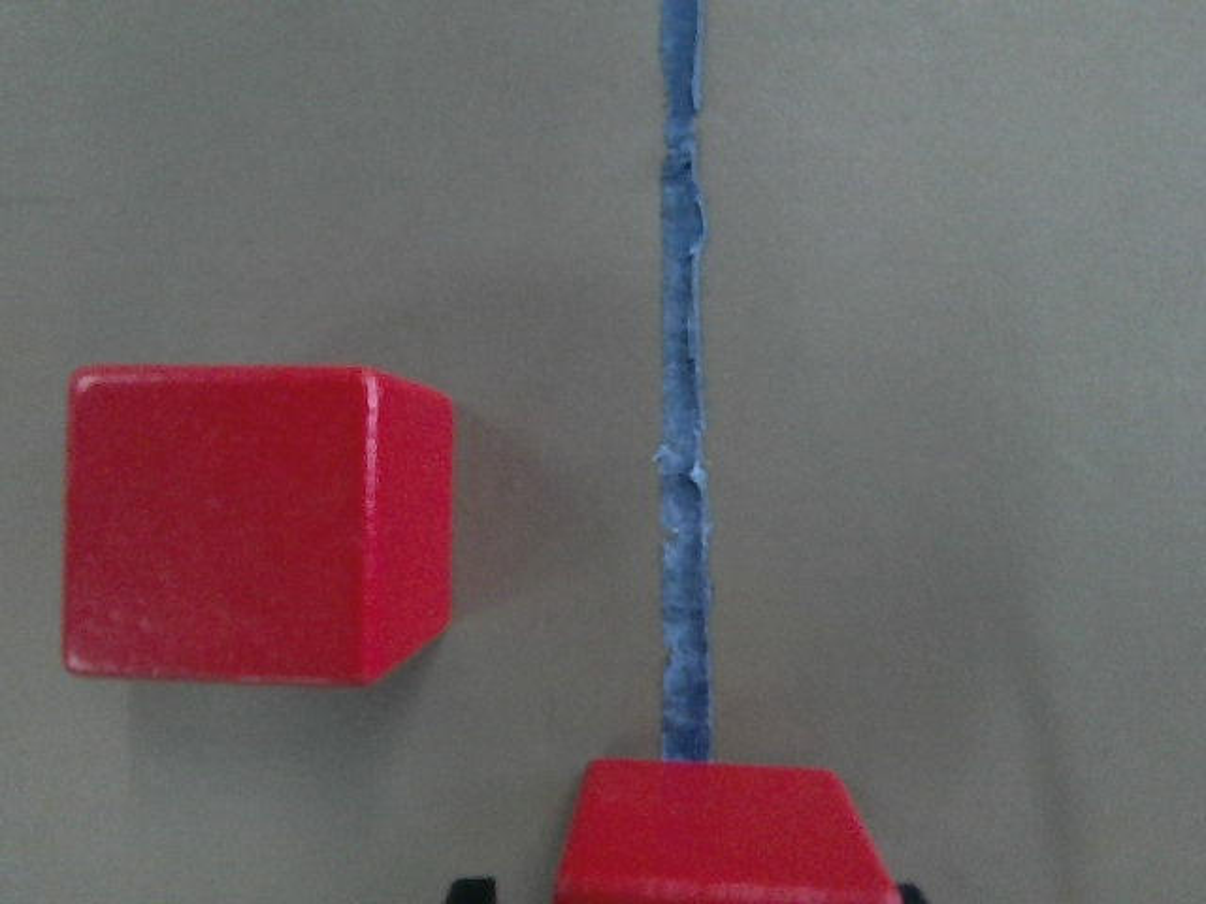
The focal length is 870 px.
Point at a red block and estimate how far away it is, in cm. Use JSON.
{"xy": [717, 833], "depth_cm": 14.0}
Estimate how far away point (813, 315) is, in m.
0.176
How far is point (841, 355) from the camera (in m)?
0.175
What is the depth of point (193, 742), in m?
0.184
